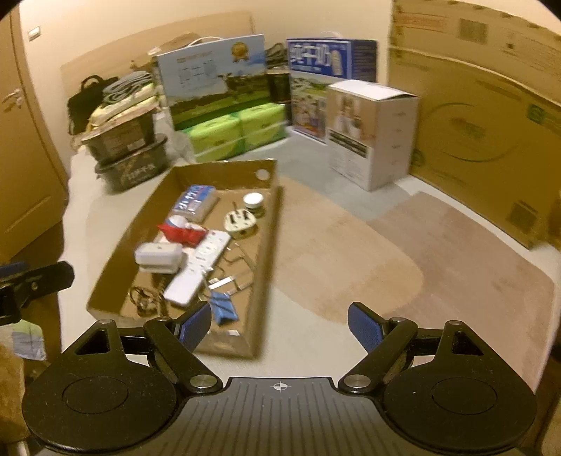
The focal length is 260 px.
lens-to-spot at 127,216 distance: 491 mm.
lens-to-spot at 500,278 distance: 301 mm.
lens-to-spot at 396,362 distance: 65 mm.
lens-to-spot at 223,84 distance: 545 mm.
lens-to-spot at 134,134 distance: 513 mm.
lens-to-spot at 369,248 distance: 376 mm.
